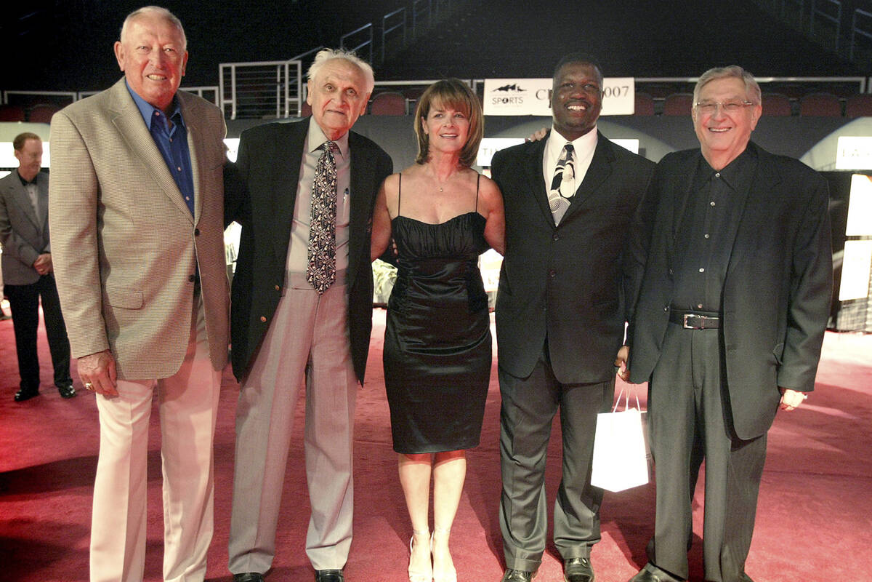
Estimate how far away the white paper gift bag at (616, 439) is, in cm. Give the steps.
Edges: (621, 390), (621, 491)
Real span: about 33.8 cm
Apparent span = 491 - 390 = 101 px
Focal length: about 710 px
Distance from the camera = focal length * real span / apparent span = 710 * 33.8 / 101 = 237.6 cm
